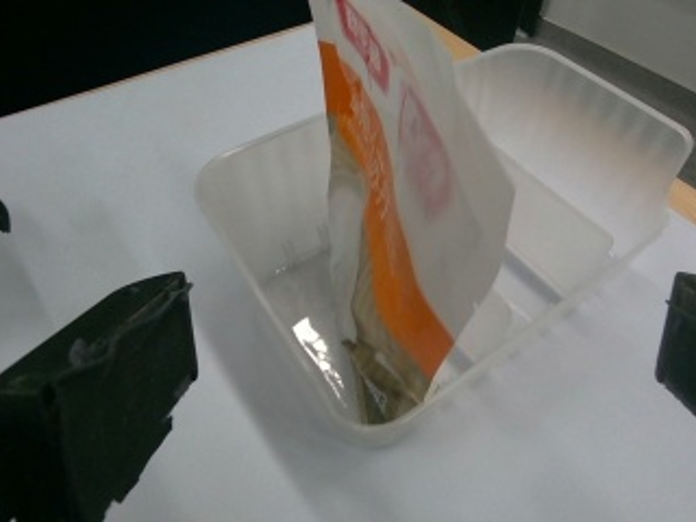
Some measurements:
Query: Any idea how far the orange-and-white pouch at <403, 196> is from the point at <312, 246>? Use a full sentence.
Result: The distance from the orange-and-white pouch at <403, 196> to the point at <312, 246> is 17.1 centimeters.
Query: how far is it the point at <555, 272> to the point at <660, 333>
Use a full sentence.
Result: The point at <555, 272> and the point at <660, 333> are 7.0 centimeters apart.
Query: Could you estimate how far the orange-and-white pouch at <403, 196> is from the camera? Use a full sentence.
Result: The orange-and-white pouch at <403, 196> has a depth from the camera of 14.0 centimeters.
Query: Find the depth of the point at <166, 164>. Use a full sentence.
Result: The point at <166, 164> is at a depth of 36.6 centimeters.
